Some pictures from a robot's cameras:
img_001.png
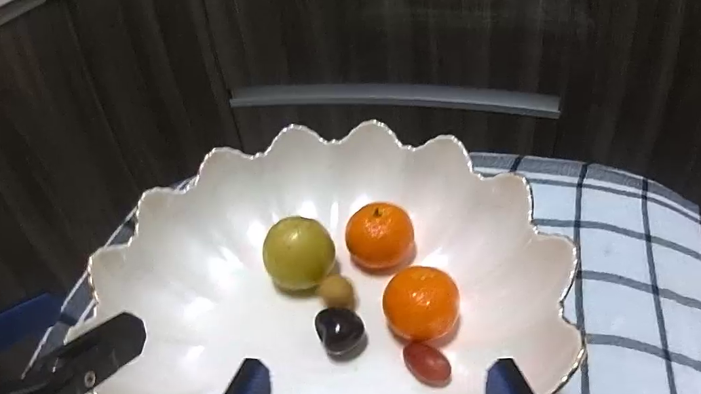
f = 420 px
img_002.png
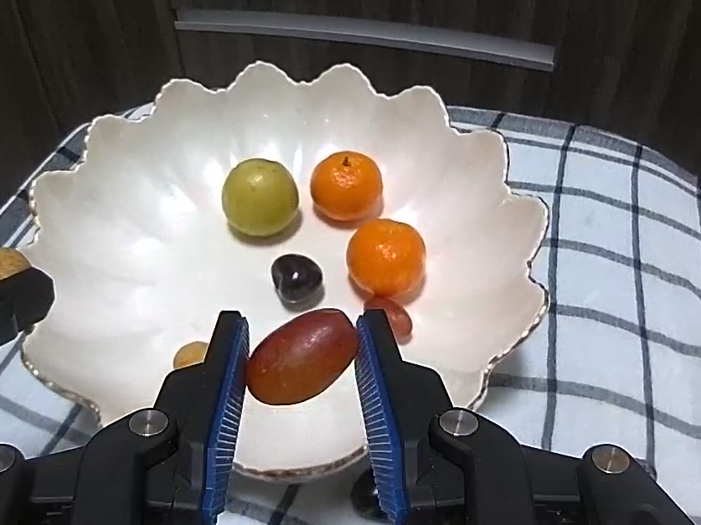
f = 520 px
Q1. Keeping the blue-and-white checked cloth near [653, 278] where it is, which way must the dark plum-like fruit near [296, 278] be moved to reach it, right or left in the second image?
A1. Right.

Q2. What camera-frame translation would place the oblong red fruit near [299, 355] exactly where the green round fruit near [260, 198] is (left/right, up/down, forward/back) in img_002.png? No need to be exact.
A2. 0.02 metres left, 0.03 metres up, 0.19 metres forward.

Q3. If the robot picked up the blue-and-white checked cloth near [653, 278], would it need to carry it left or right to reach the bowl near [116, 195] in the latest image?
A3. Left.

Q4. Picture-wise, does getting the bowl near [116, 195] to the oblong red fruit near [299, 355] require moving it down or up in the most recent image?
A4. Down.

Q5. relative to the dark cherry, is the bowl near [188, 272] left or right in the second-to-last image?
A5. Left.

